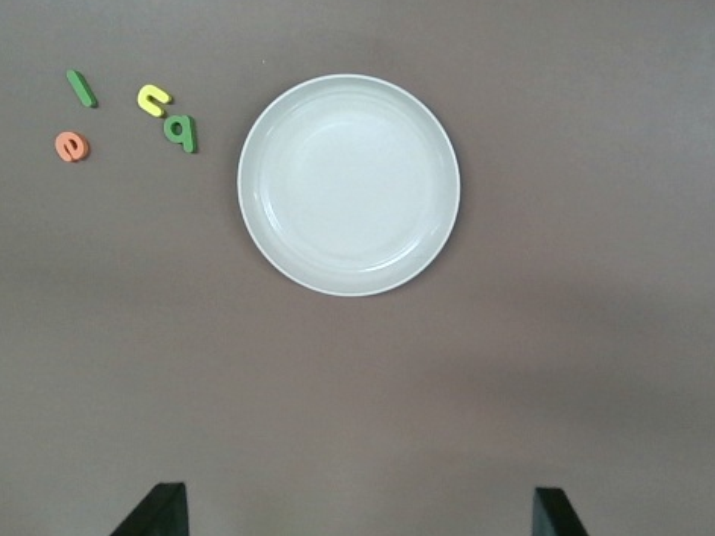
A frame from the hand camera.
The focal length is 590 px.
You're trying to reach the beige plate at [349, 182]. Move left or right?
left
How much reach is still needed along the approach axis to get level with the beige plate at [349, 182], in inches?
15.7 in
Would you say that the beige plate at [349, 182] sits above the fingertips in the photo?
yes
